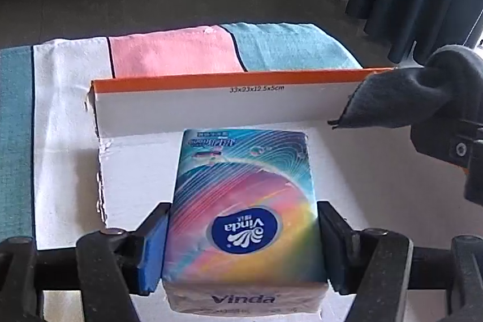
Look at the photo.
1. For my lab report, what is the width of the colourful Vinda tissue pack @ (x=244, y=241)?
4.2 centimeters
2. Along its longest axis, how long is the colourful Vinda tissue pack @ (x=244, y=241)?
5.9 centimeters
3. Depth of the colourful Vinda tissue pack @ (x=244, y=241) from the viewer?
11.2 centimeters
